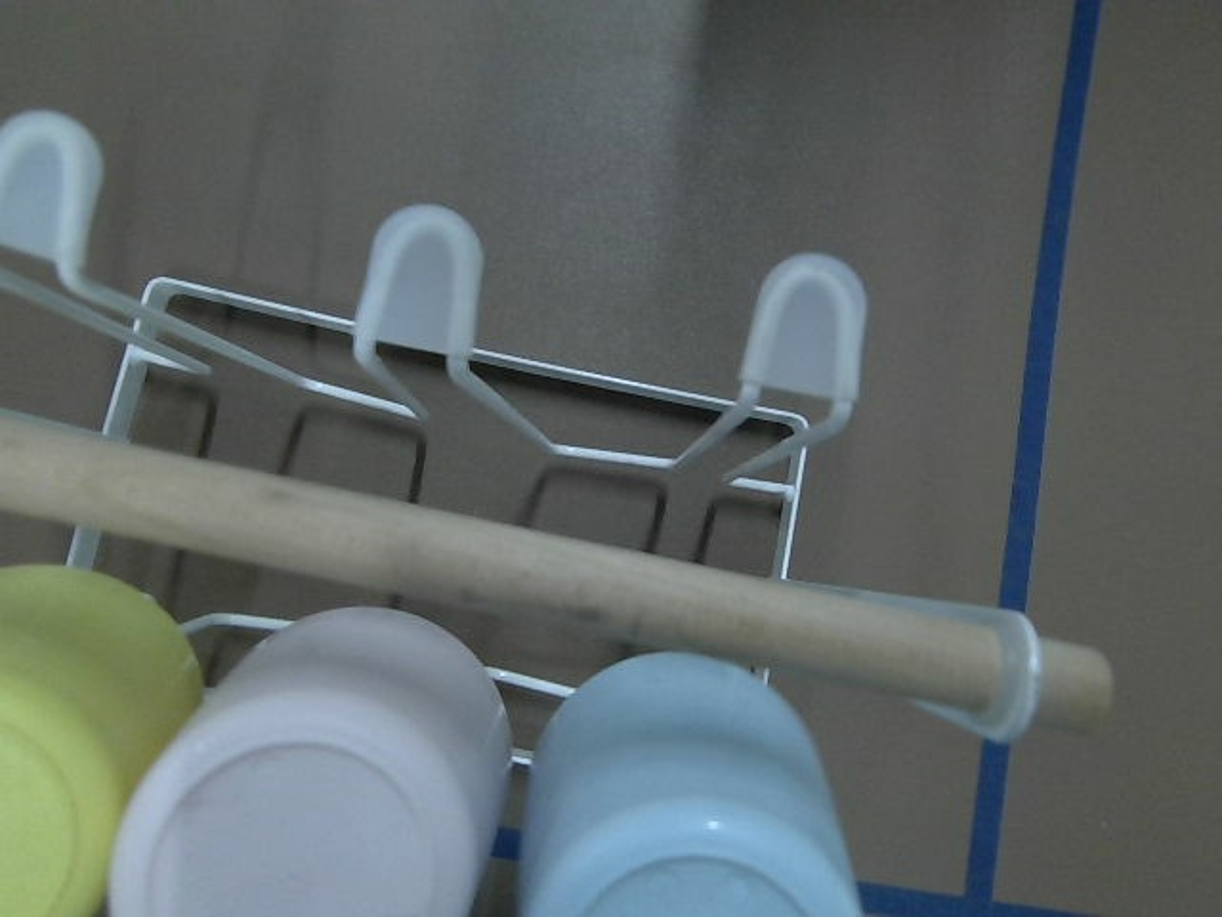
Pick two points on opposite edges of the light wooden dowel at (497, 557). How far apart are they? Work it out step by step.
True span: about 1.3 cm
Edge pixels: (486, 610), (504, 525)
Span in the image = sqrt((504 - 486)^2 + (610 - 525)^2) = 87 px
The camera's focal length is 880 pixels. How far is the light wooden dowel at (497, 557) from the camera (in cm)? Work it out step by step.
Distance from the camera = focal length * true span / span in the image = 880 * 1.3 / 87 = 13.1 cm
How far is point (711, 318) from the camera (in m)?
0.316
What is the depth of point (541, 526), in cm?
30.4
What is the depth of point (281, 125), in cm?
31.5
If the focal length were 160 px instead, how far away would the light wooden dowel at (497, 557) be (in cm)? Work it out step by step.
Distance from the camera = focal length * true span / span in the image = 160 * 1.3 / 87 = 2.4 cm
